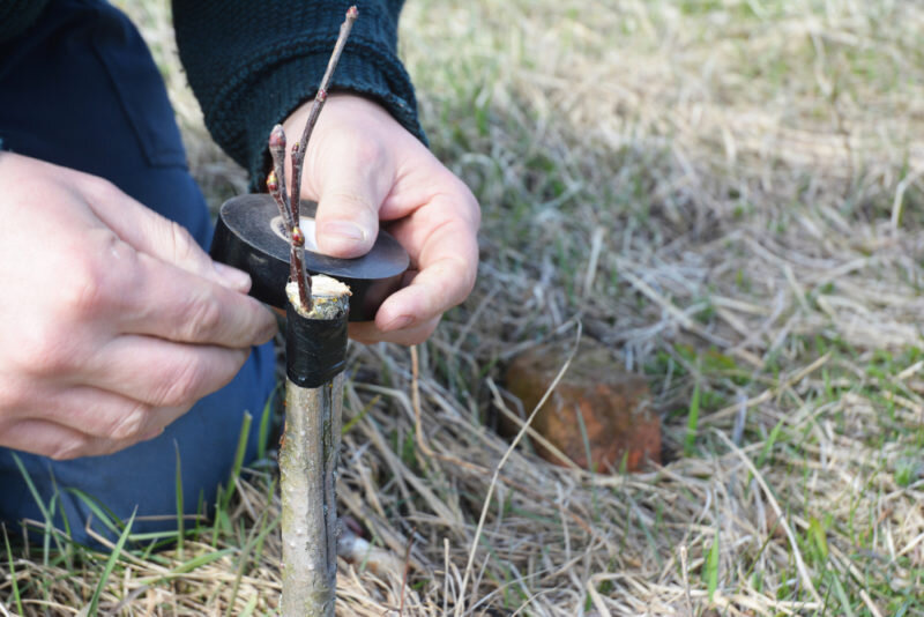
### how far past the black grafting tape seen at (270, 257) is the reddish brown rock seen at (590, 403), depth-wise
21.2 cm

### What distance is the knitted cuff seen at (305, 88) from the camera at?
60.7 cm

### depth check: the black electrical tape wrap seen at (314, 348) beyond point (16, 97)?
nope

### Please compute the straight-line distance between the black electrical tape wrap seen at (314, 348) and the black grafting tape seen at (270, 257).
5.9 cm

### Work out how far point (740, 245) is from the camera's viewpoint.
96.0 cm

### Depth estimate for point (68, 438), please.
51.5 cm

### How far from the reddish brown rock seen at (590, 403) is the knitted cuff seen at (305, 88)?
24.1 cm

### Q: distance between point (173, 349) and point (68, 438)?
6.2 cm

